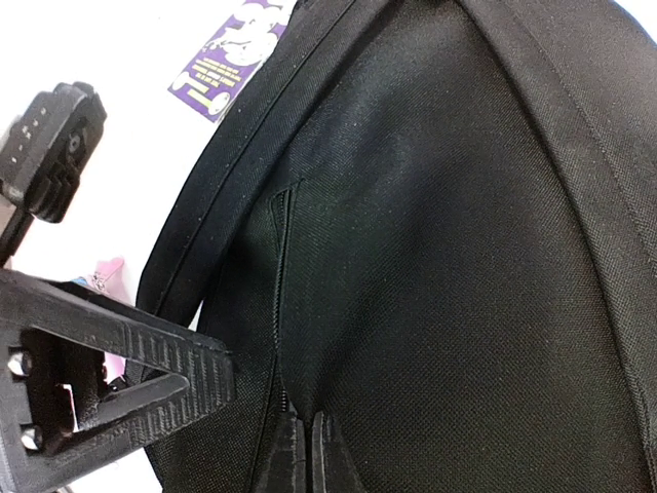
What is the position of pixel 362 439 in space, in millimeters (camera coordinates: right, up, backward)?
(15, -68, -112)

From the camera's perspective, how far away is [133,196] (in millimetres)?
342

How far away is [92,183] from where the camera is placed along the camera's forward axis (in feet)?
1.323

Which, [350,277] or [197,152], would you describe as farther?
[197,152]

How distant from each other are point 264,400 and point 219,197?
9.1 cm

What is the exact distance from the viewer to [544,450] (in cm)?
9.0

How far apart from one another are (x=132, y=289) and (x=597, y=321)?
348mm

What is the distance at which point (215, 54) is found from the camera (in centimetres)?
30.0

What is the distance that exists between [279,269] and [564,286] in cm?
11.1

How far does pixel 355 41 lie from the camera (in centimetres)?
16.7

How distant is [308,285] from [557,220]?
0.101m

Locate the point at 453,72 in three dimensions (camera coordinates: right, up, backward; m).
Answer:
(0.065, 0.087, -0.153)

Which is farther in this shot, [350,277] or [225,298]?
[225,298]

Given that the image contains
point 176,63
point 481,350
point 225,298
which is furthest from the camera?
point 176,63

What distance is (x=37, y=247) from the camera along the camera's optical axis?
42.4cm

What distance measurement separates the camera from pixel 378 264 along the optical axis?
0.439 ft

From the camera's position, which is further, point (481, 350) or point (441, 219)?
point (441, 219)

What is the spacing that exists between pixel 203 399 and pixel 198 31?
45.6 cm

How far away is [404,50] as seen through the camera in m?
0.165

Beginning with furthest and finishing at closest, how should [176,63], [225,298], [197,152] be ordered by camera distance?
[176,63] > [197,152] > [225,298]

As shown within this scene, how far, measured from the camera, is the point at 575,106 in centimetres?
11.8

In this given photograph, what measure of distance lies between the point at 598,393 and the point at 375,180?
0.397 ft

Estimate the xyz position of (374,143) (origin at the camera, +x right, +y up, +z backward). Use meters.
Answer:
(0.024, 0.046, -0.152)
